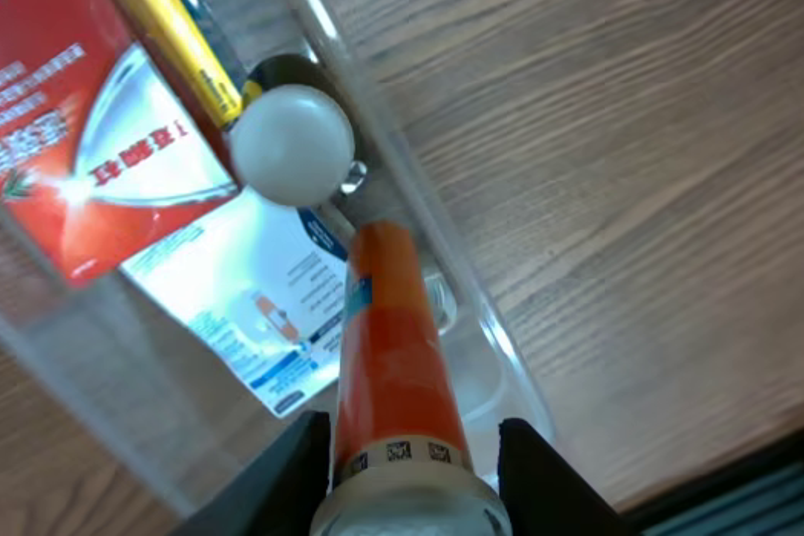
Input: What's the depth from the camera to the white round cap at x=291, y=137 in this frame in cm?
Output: 12.0
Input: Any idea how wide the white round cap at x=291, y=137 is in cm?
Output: 2.8
